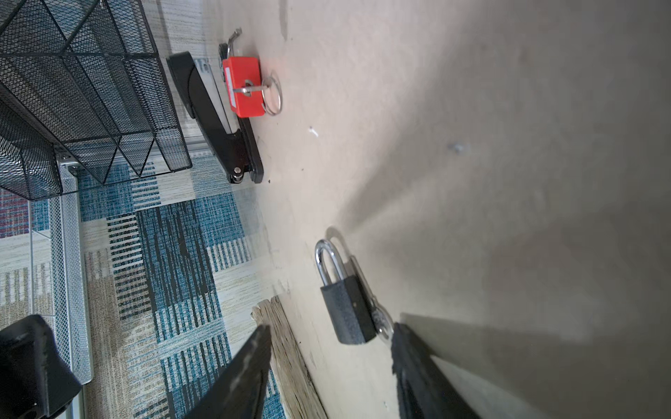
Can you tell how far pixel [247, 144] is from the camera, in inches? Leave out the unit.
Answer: 9.8
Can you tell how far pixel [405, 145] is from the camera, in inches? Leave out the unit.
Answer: 2.8
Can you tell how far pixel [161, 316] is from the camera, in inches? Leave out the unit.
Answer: 22.7
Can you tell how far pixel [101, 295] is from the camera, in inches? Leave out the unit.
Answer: 21.7
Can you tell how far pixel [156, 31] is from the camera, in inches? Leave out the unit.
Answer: 17.3
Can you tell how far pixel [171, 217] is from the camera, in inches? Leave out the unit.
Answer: 25.8
